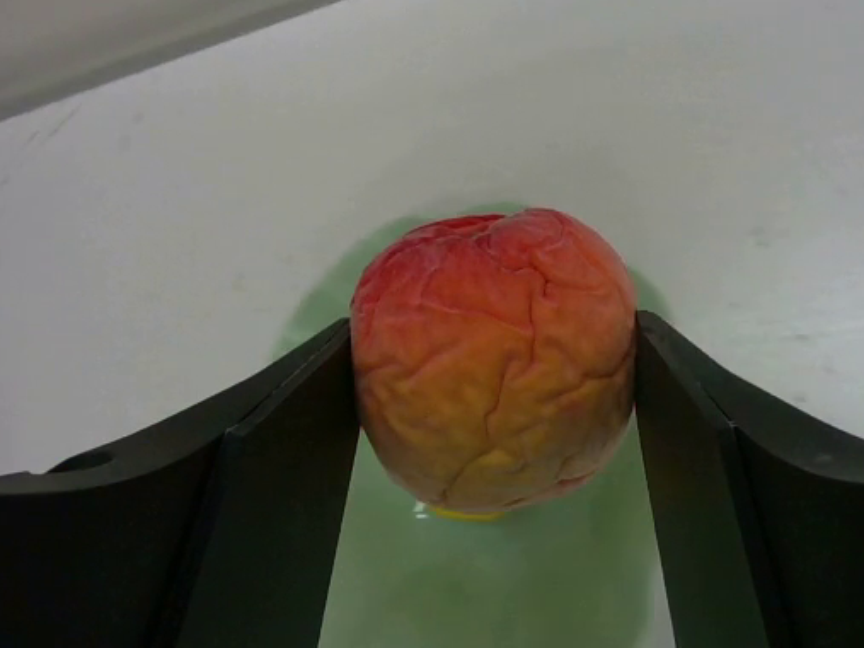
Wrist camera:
Input: Which way must you shift to be aligned with the bowl at column 484, row 589: left or right?
Options: left | right
Output: left
Input: What about the pear at column 460, row 505, within 5 cm of the jaw tips?
Options: No | Yes
Output: Yes
